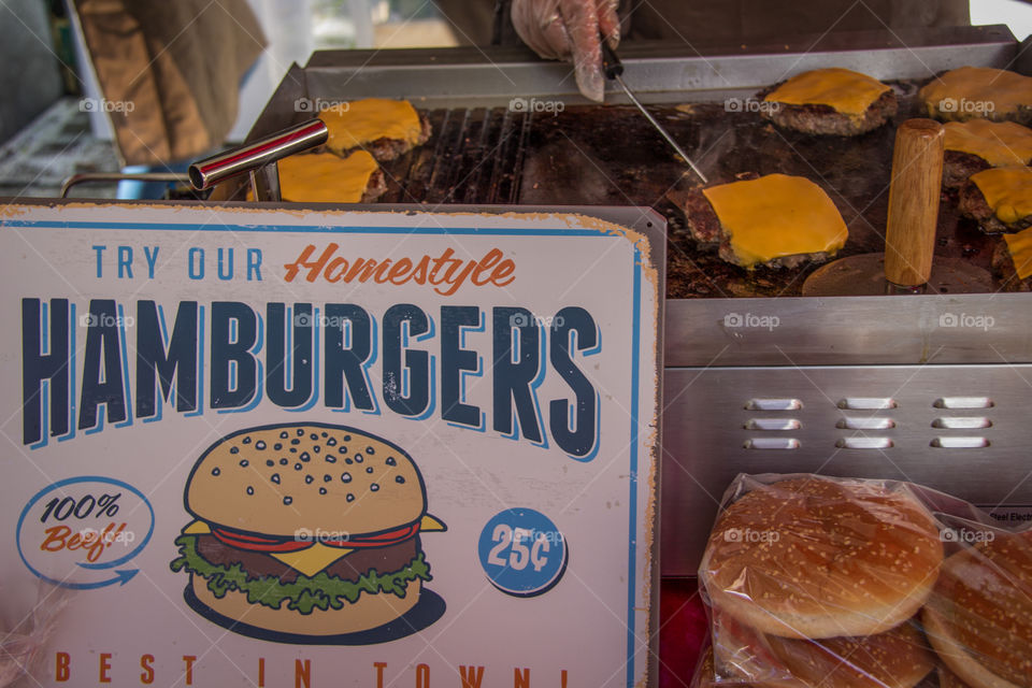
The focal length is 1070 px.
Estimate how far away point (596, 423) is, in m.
0.531
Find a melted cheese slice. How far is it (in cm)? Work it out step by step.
Location: (777, 218)
Opposite edges: (713, 208), (848, 230)
Size in the image = √((848 − 713)² + (230 − 208)²) = 137 px
Physical size ≈ 8.9 cm
Distance from the camera = focal length × physical size ÷ size in the image = 1070 × 8.9 ÷ 137 = 69.5 cm
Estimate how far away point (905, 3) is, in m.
1.043
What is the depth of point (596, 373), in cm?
52.9
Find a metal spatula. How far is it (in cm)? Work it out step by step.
Location: (616, 75)
Opposite edges: (602, 38), (704, 183)
Size in the image = √((704 − 602)² + (183 − 38)²) = 177 px
Physical size ≈ 14.7 cm
Distance from the camera = focal length × physical size ÷ size in the image = 1070 × 14.7 ÷ 177 = 88.9 cm
